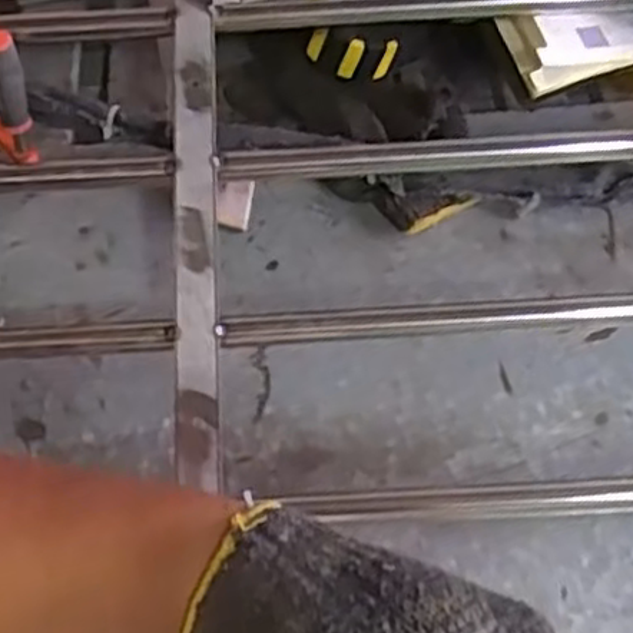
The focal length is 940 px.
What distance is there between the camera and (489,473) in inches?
21.82

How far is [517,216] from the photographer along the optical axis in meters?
0.63

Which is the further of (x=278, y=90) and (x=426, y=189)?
(x=278, y=90)

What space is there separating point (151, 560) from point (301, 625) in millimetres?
59

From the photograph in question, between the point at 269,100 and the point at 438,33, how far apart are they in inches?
5.79

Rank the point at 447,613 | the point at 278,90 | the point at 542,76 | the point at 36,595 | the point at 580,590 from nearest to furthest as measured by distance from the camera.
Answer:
the point at 447,613
the point at 36,595
the point at 580,590
the point at 542,76
the point at 278,90

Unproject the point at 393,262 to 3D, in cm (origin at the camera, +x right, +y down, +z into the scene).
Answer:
(5.0, -3.6, 61.7)

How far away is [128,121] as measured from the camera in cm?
60.4

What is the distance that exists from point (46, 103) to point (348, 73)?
0.22 metres

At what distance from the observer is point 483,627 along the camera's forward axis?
0.28 metres

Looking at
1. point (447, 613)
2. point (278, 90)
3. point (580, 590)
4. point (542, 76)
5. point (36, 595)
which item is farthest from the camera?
point (278, 90)

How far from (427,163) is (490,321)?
0.323 feet

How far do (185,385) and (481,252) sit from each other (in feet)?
0.71

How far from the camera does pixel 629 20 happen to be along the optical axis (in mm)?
583

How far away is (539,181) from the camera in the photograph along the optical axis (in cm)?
61.6

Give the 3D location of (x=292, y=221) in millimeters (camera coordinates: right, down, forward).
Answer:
(-16, -65, 636)

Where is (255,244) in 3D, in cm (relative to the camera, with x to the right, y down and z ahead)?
(-4.1, -4.9, 63.0)

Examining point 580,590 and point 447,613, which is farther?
point 580,590

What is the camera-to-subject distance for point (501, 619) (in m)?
0.29

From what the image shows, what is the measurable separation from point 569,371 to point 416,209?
0.14 metres

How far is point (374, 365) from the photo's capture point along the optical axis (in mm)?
579

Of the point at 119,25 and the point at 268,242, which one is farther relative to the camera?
the point at 268,242

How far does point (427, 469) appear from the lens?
1.820ft
